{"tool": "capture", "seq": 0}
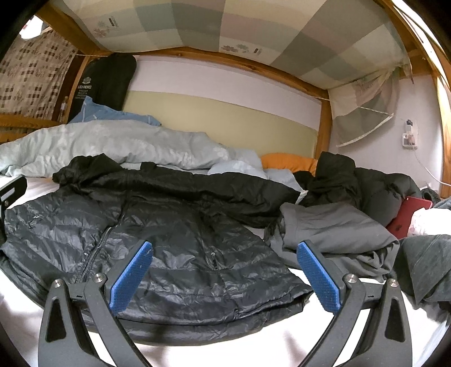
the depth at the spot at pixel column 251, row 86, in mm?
1060 millimetres
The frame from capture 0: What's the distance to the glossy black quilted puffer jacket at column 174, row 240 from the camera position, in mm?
267 millimetres
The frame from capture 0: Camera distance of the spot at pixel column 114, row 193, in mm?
406 millimetres
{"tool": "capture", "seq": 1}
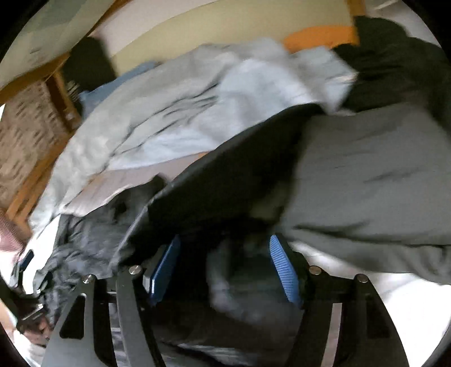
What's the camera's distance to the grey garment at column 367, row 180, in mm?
125 millimetres
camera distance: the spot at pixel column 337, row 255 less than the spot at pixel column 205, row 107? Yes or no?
yes
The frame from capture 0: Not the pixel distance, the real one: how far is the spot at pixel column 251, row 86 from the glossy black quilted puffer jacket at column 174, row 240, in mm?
1162 millimetres
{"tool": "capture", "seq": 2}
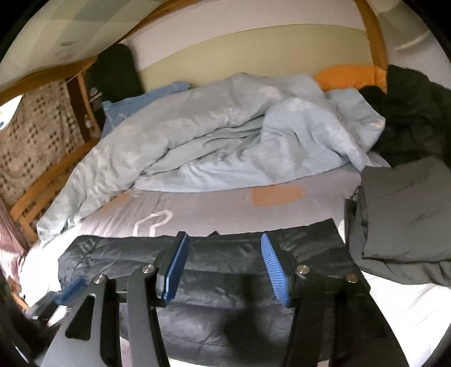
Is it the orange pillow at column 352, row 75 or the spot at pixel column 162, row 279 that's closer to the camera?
the spot at pixel column 162, row 279
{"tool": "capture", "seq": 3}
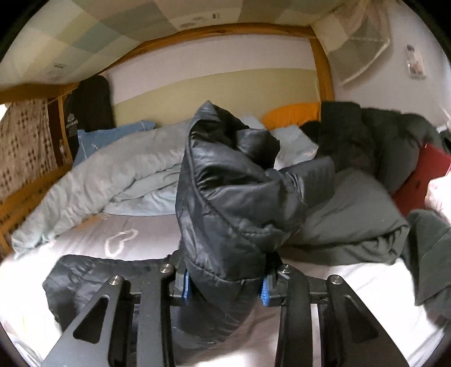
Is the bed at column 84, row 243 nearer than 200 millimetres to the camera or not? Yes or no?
no
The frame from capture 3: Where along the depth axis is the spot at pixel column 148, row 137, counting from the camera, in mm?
796 millimetres
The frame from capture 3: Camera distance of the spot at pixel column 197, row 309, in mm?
91 millimetres
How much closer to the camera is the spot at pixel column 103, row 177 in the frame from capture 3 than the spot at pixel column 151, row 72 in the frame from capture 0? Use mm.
286 millimetres
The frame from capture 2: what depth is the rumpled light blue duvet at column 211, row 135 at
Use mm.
595 millimetres
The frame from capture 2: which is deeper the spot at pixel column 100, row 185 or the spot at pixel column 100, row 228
the spot at pixel column 100, row 185
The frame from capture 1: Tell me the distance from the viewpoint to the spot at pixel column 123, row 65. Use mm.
726 millimetres
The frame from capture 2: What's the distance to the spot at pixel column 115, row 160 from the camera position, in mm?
623 millimetres
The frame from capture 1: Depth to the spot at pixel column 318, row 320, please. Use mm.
43 millimetres
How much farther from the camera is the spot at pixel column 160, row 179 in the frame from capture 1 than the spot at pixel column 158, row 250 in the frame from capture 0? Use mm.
101 millimetres
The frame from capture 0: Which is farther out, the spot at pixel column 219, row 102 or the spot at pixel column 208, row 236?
the spot at pixel column 219, row 102
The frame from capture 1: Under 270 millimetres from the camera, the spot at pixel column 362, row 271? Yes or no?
yes
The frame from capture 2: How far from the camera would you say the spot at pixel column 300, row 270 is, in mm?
73 millimetres
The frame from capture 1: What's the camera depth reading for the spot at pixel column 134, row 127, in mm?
566 millimetres
